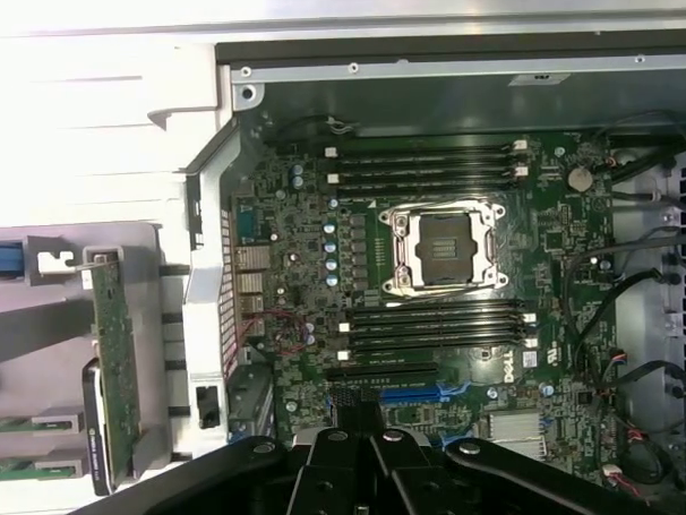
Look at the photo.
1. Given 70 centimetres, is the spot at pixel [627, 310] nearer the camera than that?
yes
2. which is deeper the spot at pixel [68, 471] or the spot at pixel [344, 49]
spot at pixel [68, 471]
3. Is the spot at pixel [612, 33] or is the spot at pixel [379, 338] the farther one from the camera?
spot at pixel [379, 338]
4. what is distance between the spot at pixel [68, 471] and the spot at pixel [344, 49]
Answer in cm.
37
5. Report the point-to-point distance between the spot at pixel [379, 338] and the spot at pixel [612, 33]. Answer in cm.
25
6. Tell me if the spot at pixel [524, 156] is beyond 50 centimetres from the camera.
no
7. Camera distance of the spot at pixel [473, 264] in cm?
36
